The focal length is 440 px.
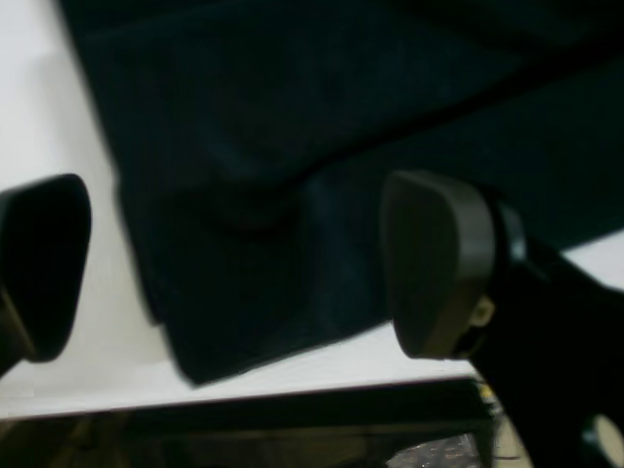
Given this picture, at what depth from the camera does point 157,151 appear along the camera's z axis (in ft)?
0.498

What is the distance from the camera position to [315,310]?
16.9 cm

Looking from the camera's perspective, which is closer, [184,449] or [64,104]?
[64,104]

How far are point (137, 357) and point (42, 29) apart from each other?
0.137 metres

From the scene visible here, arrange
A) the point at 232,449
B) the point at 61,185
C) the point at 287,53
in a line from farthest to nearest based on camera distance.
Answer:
the point at 232,449, the point at 287,53, the point at 61,185

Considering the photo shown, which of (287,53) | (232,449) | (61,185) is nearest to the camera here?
(61,185)

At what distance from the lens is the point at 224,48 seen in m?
0.144

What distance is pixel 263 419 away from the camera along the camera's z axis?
22.97 inches

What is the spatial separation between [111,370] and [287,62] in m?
0.151

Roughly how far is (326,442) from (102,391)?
452mm

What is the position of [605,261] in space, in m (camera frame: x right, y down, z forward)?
(0.102, 0.010, 0.169)

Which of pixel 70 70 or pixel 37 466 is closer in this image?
pixel 70 70

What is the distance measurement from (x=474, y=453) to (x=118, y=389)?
1.682 feet

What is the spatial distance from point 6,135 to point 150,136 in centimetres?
6.3

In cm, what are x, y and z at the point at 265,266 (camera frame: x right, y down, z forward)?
(-1.8, 1.2, 16.6)

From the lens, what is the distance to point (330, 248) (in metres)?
0.163

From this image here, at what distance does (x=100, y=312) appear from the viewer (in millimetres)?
178

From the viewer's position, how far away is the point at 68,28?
143 millimetres

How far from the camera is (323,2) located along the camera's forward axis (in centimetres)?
14.1

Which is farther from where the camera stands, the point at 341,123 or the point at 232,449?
the point at 232,449

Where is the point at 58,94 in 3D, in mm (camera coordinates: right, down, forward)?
(-95, -53, 151)

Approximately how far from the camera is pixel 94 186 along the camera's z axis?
6.34 inches

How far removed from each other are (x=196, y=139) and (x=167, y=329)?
0.078 m
